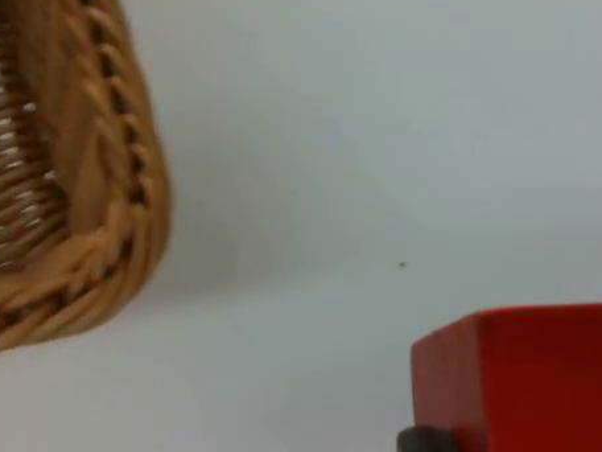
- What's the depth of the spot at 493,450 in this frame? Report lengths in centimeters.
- 9.7 cm
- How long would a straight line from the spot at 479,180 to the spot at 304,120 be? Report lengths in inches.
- 4.0 in
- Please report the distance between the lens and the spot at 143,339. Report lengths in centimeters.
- 38.5 cm
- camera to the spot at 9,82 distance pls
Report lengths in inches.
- 15.7 in
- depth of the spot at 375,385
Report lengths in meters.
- 0.398 m
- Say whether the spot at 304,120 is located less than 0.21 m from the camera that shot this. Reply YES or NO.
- NO
